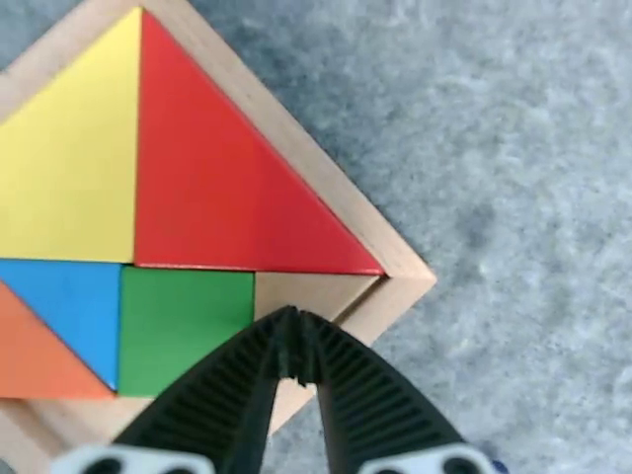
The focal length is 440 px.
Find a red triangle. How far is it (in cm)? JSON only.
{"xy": [222, 202], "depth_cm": 12.0}
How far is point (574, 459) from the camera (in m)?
0.14
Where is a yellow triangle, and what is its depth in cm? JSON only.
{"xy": [69, 142], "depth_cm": 11.7}
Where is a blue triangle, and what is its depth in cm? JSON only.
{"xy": [73, 295], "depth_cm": 11.8}
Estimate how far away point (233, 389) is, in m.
0.09
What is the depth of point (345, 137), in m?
0.13
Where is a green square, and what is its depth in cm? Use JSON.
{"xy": [179, 313], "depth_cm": 12.0}
